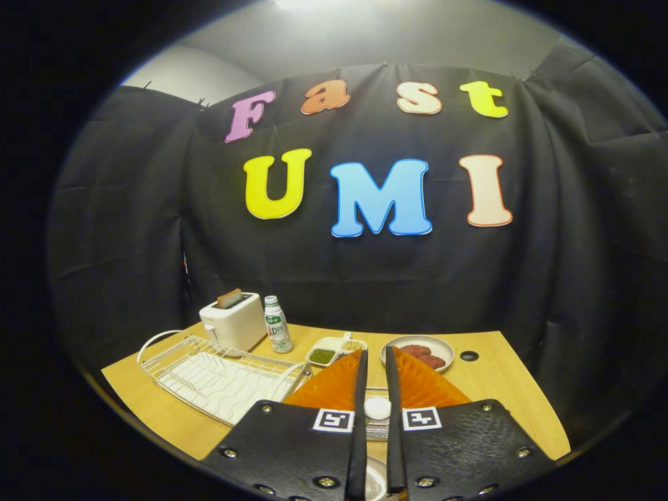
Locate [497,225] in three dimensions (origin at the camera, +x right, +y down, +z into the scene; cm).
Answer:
(53.4, -10.6, 61.4)

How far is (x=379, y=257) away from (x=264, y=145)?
2.335ft

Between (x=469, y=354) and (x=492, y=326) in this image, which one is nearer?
(x=469, y=354)

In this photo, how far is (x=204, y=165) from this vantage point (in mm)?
935

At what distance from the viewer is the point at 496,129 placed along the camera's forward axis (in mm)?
573

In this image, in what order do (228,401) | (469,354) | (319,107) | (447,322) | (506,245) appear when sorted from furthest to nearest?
(319,107)
(447,322)
(506,245)
(469,354)
(228,401)

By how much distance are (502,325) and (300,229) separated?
0.86 meters

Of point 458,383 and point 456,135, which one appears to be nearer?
point 458,383

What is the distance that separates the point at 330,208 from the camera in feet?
2.58

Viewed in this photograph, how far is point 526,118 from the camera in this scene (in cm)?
50.2

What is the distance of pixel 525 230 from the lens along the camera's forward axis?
570 millimetres

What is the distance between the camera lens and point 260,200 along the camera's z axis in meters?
0.85

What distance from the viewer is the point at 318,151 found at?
0.78 metres

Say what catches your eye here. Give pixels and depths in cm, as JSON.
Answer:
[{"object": "dish rack", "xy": [221, 378], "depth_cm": 43.5}]

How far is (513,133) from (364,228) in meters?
0.72

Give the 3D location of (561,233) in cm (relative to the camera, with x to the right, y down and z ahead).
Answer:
(75.0, -8.1, 47.9)

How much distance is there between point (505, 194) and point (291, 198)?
76.7 centimetres

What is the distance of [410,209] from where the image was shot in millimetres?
712
